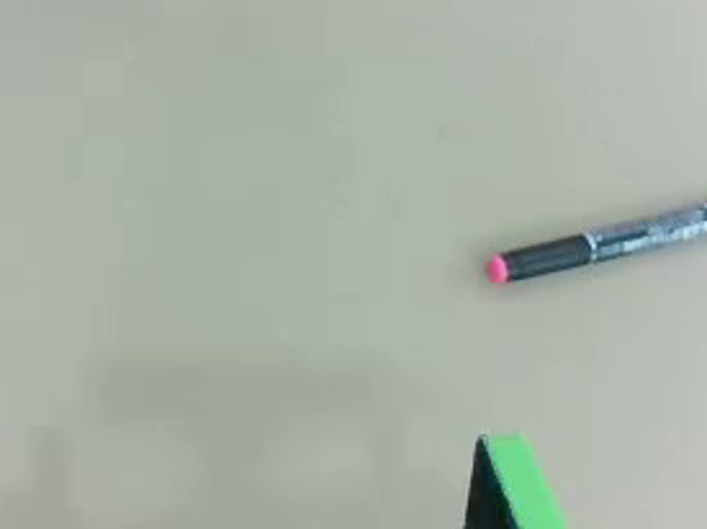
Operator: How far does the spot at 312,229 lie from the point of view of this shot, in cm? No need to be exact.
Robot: 28
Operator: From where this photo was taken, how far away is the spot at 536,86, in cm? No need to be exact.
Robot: 30
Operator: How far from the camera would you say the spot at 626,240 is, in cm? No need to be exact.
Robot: 30
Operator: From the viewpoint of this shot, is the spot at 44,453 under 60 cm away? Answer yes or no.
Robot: Yes.
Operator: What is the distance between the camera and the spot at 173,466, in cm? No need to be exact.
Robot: 26
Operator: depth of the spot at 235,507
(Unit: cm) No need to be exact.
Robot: 26
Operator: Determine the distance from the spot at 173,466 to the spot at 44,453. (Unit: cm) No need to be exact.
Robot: 4
